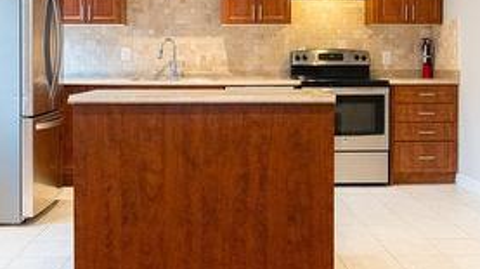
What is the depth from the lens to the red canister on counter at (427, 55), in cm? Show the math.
Edge pixels: (426, 37), (427, 78)
Actual size across the line of sight ≈ 37.3 cm
Apparent size = √((427 − 426)² + (78 − 37)²) = 41 px
Focal length ≈ 710 px
Distance = focal length × actual size / apparent size = 710 × 37.3 / 41 = 645.9 cm
